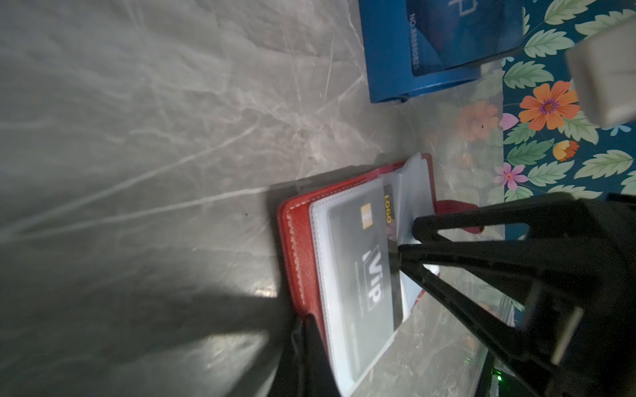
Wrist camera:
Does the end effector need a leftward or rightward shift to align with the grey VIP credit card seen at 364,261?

Right.

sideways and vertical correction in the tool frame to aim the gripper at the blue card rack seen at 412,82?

Right 5.7 centimetres, up 8.7 centimetres.

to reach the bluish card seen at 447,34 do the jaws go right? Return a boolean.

True

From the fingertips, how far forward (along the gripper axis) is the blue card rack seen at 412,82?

Approx. 7.4 centimetres.

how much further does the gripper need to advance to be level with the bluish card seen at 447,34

Approx. 7.9 centimetres.

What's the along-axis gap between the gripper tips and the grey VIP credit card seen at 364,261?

Approx. 2.7 centimetres.

